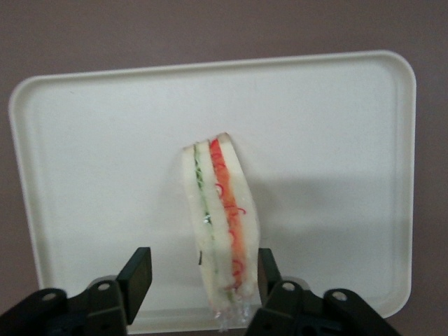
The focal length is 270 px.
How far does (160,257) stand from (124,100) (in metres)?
0.16

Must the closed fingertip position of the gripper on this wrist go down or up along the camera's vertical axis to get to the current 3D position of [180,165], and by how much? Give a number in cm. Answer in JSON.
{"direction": "up", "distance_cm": 5.8}

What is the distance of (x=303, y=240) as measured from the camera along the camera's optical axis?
27.8 centimetres

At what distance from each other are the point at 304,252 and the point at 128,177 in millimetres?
195

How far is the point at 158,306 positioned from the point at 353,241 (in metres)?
0.21

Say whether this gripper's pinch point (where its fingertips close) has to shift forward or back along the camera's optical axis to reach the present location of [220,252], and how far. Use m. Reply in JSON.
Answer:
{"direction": "forward", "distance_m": 0.034}

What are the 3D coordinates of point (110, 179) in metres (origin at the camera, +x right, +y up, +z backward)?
(-0.115, -0.008, -0.270)

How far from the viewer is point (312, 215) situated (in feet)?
0.90

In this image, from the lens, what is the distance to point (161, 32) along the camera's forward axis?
0.830 ft

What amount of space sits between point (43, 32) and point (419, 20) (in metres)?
0.35

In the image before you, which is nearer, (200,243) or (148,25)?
(200,243)

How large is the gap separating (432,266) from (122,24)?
393 mm

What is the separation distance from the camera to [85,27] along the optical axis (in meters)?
0.25

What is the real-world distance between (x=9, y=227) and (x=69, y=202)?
0.226ft

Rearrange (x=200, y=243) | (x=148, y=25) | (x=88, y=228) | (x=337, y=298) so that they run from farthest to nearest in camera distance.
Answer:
(x=88, y=228) → (x=148, y=25) → (x=200, y=243) → (x=337, y=298)

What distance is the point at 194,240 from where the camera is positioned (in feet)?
0.91

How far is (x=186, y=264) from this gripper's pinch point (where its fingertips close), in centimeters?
13.0

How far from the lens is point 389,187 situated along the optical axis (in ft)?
0.89

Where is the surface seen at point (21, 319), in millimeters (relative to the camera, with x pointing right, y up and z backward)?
(-70, -51, -93)

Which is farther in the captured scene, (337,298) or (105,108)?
(105,108)

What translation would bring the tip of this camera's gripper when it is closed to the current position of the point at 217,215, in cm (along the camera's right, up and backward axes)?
(0.6, 1.9, -4.5)

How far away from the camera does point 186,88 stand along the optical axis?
25.9cm

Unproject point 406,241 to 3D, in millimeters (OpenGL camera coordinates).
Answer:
(186, -72, -278)

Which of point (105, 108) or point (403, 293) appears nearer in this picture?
point (105, 108)

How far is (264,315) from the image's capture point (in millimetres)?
89

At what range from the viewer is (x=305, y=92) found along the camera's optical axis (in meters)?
0.26

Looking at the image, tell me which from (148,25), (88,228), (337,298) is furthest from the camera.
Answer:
(88,228)
